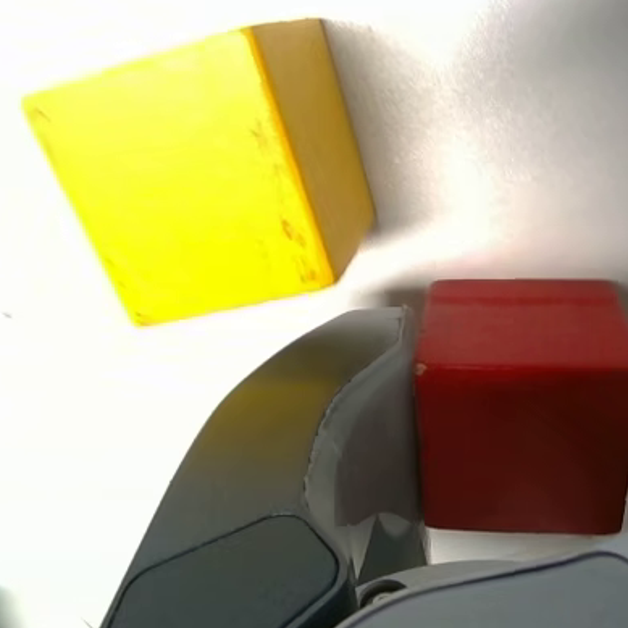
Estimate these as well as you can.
Operator: Does the yellow cube seen at x=205, y=160 measure less than 3 cm from side to side?
Robot: No.
Operator: Distance of the red cube seen at x=528, y=364 from the lens? Tell me briefly.
Robot: Roughly 10.9 cm.
Operator: Estimate how far the red cube seen at x=528, y=364 lies from the yellow cube seen at x=205, y=160 in the physical scene. Tell me briefly.
Robot: Straight line: 6.2 cm.
